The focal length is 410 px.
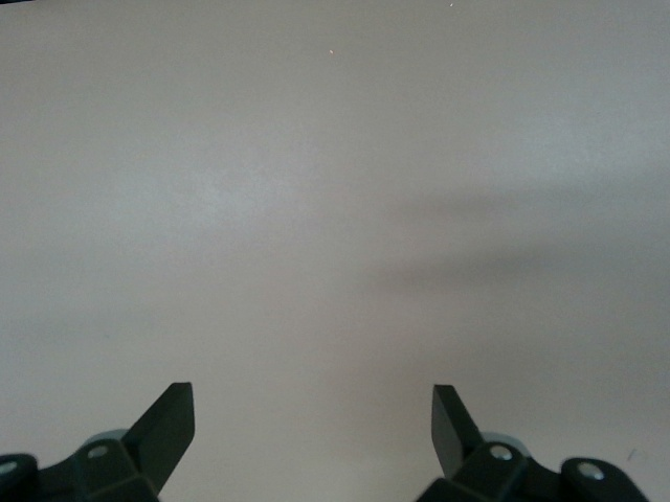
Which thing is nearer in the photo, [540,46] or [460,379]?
[540,46]

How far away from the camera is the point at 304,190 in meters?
0.528

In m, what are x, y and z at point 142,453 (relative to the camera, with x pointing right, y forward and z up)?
(-0.053, 0.109, -0.053)

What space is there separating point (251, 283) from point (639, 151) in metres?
0.515

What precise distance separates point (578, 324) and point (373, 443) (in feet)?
1.063

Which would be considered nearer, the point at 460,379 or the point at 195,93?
the point at 195,93

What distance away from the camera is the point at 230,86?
1.690 ft

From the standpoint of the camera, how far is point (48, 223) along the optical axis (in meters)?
0.559

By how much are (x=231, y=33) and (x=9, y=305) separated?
0.494 metres

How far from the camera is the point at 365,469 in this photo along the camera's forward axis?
584 millimetres

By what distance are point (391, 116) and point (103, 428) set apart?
0.645 m

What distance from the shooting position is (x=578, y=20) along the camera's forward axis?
0.479 metres

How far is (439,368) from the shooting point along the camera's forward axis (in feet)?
1.839

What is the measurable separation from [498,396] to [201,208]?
47.7 centimetres

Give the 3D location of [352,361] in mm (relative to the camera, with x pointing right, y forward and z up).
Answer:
(20, 562, -145)

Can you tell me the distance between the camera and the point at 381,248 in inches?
21.00

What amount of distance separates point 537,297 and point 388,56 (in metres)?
0.362

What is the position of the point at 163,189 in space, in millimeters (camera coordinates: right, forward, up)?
(-233, 541, 89)

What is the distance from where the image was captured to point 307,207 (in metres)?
0.531

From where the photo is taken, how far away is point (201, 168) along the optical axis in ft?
1.747

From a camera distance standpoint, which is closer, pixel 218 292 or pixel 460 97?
pixel 460 97
